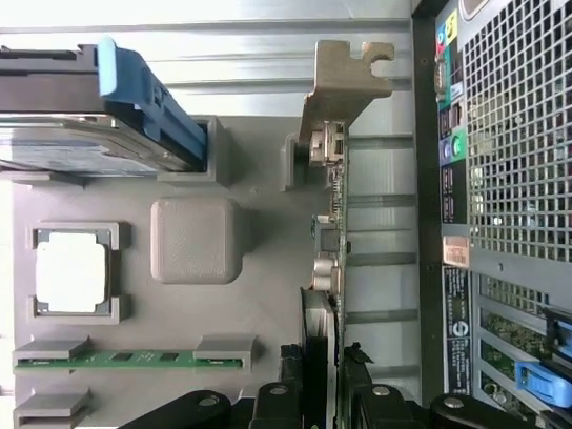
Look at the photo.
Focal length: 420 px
Prompt: Judging by depth only, is the spot at pixel (503, 87) nearer to the viewer than the gpu at (331, 248)? Yes or no?
Response: no

Prompt: From the camera's point of view, which is nearer: the grey holder at (288, 162) or the spot at pixel (497, 40)?
Response: the spot at pixel (497, 40)

Prompt: How much farther away does the spot at pixel (383, 233) sit than the spot at pixel (53, 165)?
Response: 2.4 inches

Prompt: How far away does the spot at pixel (403, 77) sit from the point where this was shot?
Response: 11.2 inches

Prompt: distance from the gpu at (331, 248) to the grey holder at (288, 162)?
Response: 3.9 inches

Prompt: What's the distance to the spot at pixel (281, 16) from the camera position?
Response: 11.3 inches

Prompt: 20 inches — is the spot at pixel (285, 305) closer than that to the camera? Yes or no?
Response: yes

